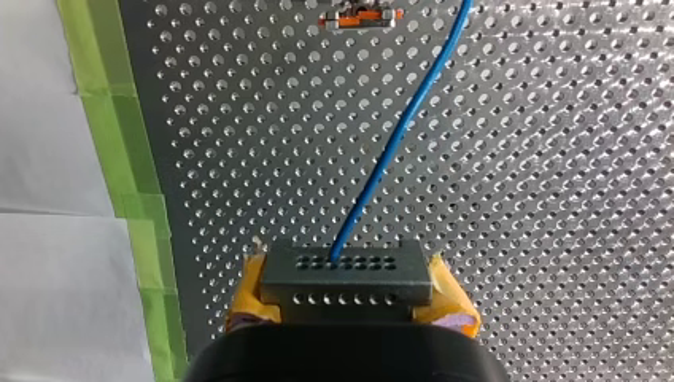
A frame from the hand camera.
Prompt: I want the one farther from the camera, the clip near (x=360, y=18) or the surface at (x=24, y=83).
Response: the surface at (x=24, y=83)

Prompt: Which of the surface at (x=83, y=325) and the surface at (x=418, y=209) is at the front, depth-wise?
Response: the surface at (x=418, y=209)

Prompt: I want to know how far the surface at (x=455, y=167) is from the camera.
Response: about 434 millimetres

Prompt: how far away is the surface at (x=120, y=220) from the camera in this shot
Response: about 468 millimetres

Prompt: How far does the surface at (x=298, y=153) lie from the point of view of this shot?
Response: about 433 millimetres

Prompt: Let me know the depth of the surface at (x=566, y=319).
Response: about 496 millimetres

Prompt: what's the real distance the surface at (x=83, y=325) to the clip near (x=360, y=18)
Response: about 482 millimetres

